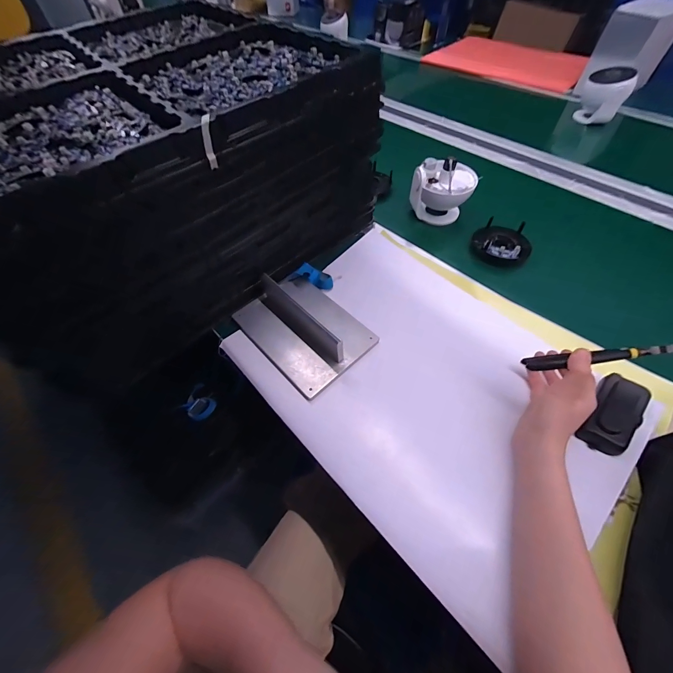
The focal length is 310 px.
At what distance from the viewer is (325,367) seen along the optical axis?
440 mm

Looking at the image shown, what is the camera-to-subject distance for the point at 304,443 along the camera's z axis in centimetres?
39.9

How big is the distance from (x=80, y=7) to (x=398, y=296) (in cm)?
129.2

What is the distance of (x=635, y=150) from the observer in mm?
1071

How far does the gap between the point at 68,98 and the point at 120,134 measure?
152 mm

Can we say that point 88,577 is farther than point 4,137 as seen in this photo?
Yes

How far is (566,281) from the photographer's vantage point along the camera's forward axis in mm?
768

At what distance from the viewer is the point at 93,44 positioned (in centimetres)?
54.5

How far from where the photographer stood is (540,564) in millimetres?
289

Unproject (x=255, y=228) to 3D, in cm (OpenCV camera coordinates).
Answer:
(-11.7, -15.6, 44.0)

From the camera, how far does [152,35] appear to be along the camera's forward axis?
0.574 m

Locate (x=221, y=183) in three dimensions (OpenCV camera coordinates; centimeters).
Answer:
(-13.6, -18.2, 36.3)

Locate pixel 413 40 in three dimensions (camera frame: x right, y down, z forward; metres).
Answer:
(0.349, -1.336, 1.380)

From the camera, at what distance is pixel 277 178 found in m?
0.408

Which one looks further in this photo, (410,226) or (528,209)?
(528,209)

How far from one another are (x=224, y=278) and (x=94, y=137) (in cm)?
21.5

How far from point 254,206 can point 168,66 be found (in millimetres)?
277

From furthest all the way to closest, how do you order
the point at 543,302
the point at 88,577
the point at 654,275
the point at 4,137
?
the point at 543,302 > the point at 654,275 > the point at 88,577 > the point at 4,137

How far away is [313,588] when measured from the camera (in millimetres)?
457

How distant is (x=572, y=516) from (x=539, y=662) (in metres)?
0.121

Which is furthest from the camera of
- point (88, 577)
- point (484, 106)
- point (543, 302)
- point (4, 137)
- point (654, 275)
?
point (484, 106)

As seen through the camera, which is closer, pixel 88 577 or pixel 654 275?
pixel 88 577

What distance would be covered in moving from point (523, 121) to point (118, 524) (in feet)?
5.954
